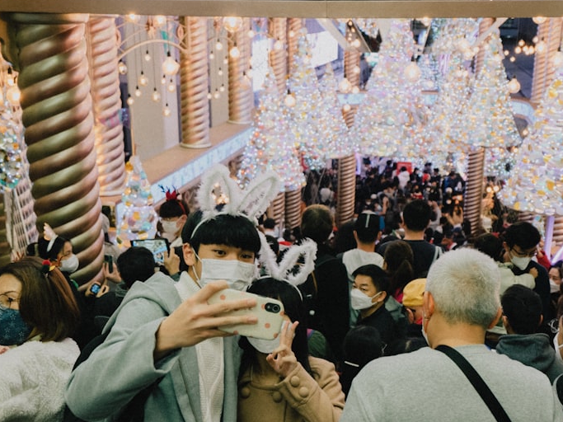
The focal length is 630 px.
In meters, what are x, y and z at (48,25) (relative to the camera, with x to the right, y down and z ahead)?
(-1.22, -0.97, 3.42)

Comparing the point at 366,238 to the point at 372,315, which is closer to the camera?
the point at 372,315

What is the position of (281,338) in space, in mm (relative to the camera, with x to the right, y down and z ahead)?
(0, 312, 1537)

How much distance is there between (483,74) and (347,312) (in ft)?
23.8

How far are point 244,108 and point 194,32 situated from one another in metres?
3.04

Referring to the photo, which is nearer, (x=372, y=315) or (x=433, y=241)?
(x=372, y=315)

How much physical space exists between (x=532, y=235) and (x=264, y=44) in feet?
40.6

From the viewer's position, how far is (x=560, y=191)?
5160 mm

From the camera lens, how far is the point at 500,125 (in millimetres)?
9655

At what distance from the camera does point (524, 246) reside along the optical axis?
3666 millimetres

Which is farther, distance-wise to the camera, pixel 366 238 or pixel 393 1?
pixel 366 238

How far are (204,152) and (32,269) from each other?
8154 mm

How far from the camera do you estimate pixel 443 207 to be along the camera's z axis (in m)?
12.6

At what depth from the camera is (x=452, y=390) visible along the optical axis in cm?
132

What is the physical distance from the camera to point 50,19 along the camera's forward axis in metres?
3.39

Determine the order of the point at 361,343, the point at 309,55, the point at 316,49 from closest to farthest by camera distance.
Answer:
the point at 361,343, the point at 309,55, the point at 316,49

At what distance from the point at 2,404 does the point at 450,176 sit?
49.6ft

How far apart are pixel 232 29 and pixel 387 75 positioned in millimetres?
4167

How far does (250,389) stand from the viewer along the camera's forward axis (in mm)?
1648

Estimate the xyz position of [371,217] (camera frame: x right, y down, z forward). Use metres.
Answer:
(0.55, 0.04, 3.86)

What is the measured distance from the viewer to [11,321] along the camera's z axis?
1.81 meters

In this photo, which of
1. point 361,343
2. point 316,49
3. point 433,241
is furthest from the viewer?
point 316,49

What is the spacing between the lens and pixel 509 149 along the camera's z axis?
12565mm
